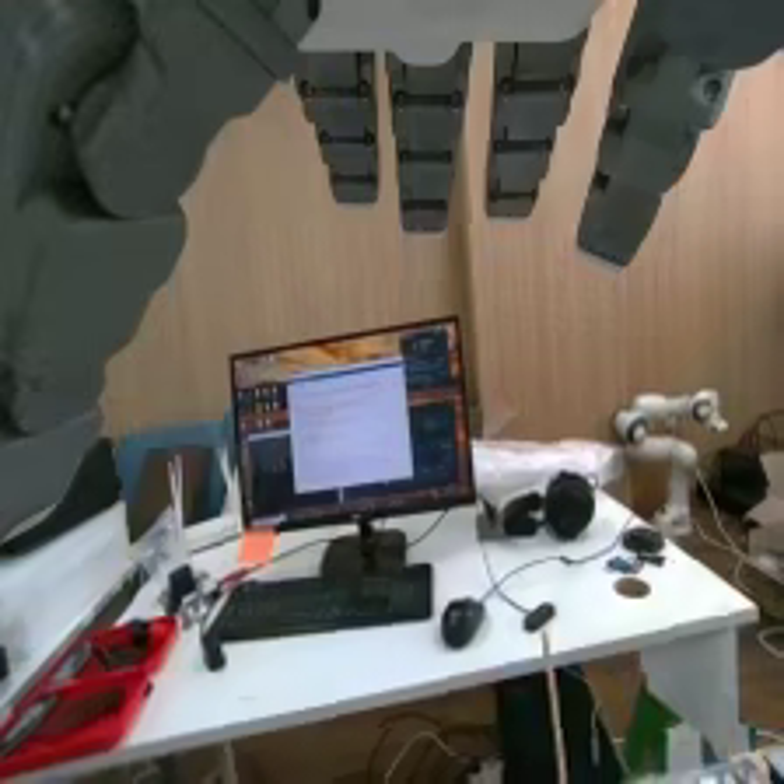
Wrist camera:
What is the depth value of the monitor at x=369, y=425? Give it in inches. 42.2 inches
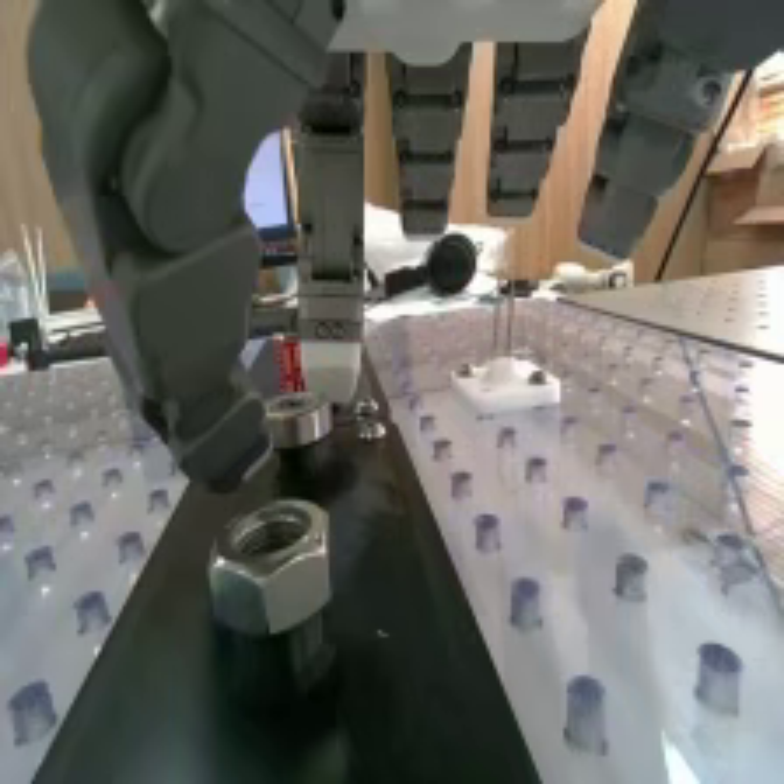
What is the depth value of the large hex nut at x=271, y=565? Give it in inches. 2.8 inches
